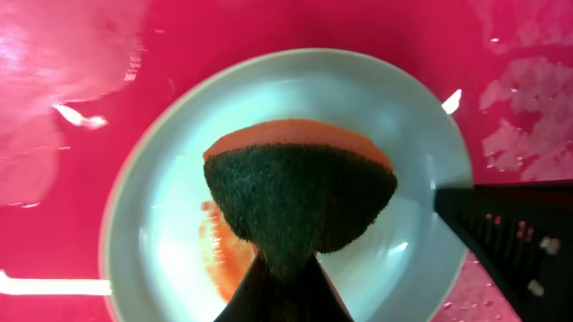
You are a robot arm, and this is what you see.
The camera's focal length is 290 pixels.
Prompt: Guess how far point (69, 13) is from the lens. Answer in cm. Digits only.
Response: 11.2

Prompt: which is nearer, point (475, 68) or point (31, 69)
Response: point (31, 69)

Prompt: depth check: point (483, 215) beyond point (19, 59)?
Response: Yes

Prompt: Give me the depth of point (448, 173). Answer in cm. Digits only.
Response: 15.6

